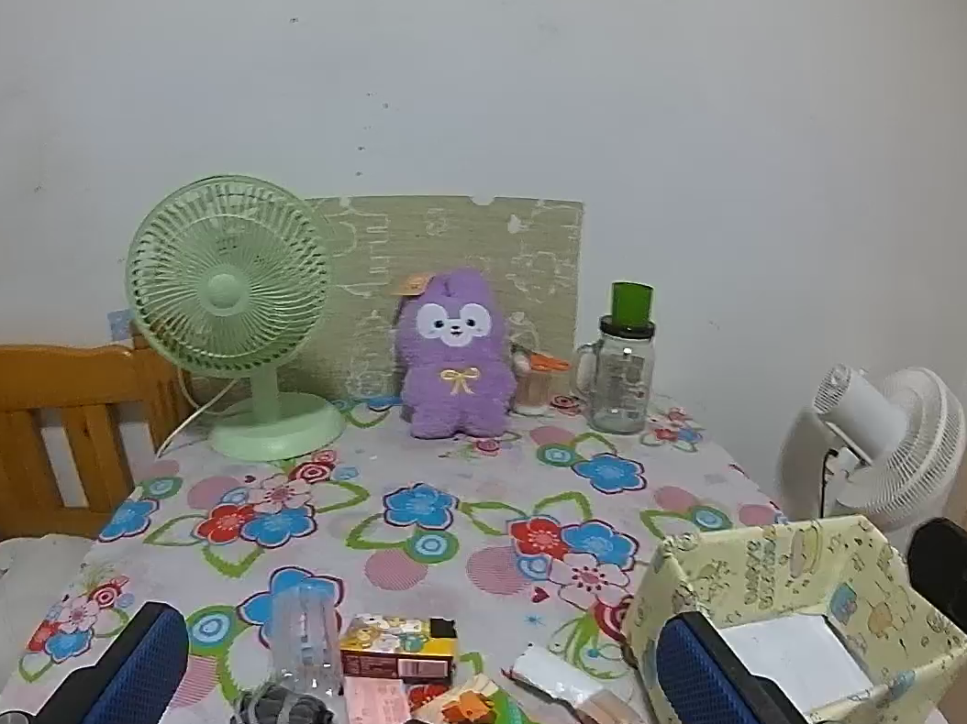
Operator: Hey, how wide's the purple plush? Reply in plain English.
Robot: The width of the purple plush is 0.129 metres.
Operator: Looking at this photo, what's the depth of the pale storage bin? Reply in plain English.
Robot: The pale storage bin sits 0.347 metres from the camera.
